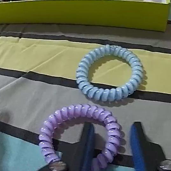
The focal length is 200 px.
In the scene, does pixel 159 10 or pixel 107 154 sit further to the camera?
pixel 159 10

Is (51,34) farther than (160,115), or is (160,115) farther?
(51,34)

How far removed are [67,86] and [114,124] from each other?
2.05 inches

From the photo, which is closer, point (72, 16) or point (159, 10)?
point (159, 10)

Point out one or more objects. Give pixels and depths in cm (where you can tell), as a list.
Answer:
- purple coil hair tie (76, 113)
- blue coil hair tie (110, 73)
- lime-green tray (64, 16): 19.8 cm

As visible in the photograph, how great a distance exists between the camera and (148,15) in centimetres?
17.3

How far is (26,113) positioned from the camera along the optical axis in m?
0.146

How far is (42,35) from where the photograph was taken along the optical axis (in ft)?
0.663

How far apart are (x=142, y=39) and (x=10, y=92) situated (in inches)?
5.16

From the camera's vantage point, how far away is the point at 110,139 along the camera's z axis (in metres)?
0.119

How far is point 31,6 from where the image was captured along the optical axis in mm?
196

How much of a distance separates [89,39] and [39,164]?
0.124 metres

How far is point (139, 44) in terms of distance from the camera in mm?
175

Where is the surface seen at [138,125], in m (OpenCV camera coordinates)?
(0.032, 0.025, 0.116)

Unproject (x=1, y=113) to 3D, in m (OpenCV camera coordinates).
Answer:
(-0.070, 0.023, 0.149)

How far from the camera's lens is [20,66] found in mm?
178

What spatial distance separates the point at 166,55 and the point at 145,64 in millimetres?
22

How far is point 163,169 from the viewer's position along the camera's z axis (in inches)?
2.89
